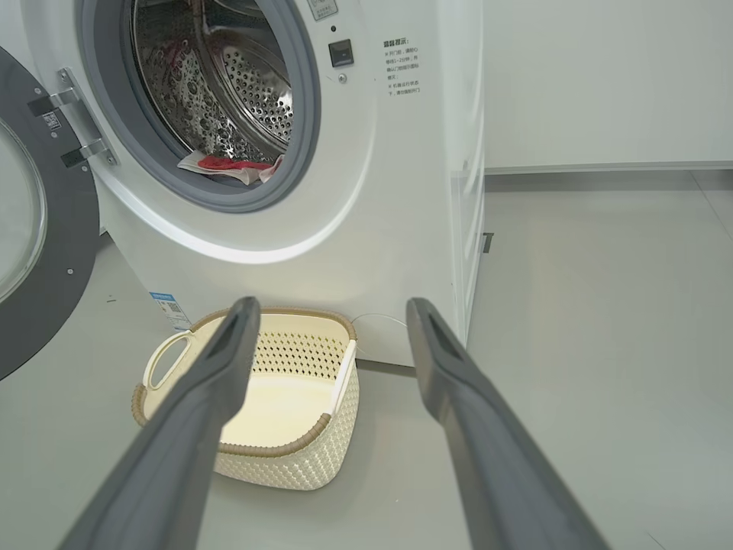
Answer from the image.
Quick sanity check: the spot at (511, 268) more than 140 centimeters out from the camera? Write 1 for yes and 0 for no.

0

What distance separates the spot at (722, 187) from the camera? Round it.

Around 87 centimeters

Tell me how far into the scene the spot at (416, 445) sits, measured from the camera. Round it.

Around 48 centimeters

